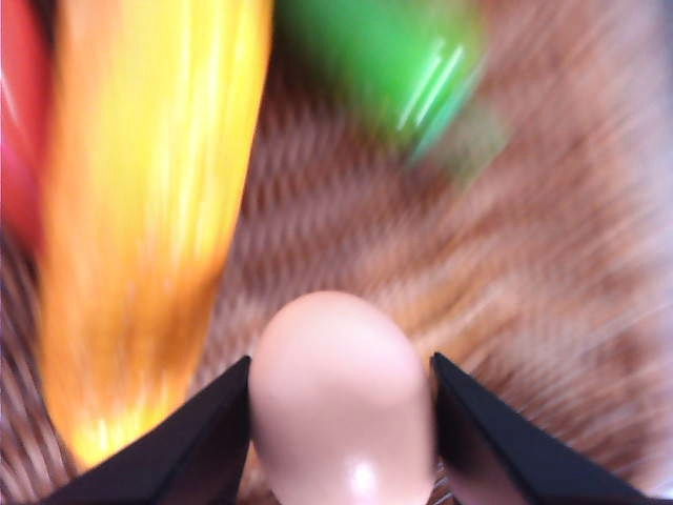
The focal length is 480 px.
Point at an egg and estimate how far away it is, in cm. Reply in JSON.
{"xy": [342, 402], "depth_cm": 9.7}
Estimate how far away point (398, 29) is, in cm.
13.4
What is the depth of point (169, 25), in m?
0.109
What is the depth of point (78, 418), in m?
0.124
